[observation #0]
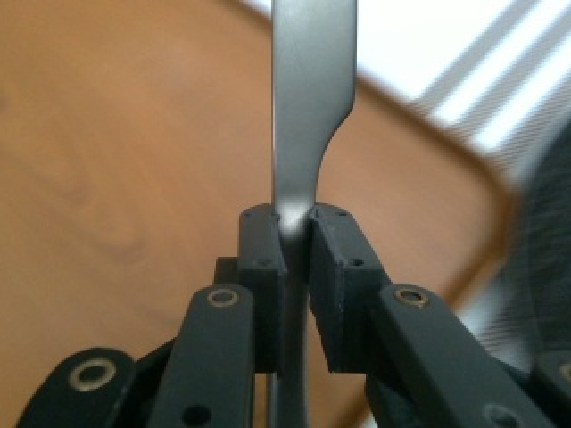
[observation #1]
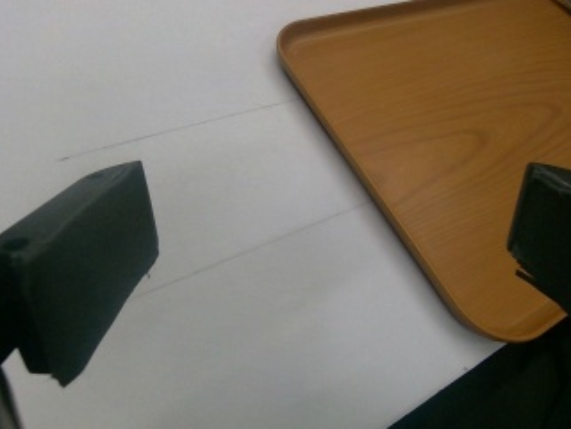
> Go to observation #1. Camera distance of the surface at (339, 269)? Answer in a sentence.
The range from the camera to the surface at (339, 269) is 0.215 meters.
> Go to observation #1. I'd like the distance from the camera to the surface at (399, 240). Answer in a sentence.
The surface at (399, 240) has a depth from the camera of 0.229 meters.
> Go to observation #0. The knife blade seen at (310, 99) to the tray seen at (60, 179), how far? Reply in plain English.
Straight-line distance, the knife blade seen at (310, 99) to the tray seen at (60, 179): 0.180 meters.
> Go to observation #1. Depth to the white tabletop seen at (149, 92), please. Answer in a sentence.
The z-distance from the camera to the white tabletop seen at (149, 92) is 0.258 meters.
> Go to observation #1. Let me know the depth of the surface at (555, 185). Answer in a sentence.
The distance from the camera to the surface at (555, 185) is 0.073 meters.
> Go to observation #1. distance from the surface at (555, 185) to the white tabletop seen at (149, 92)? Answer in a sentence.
The estimated distance from the white tabletop seen at (149, 92) to the surface at (555, 185) is 0.245 meters.
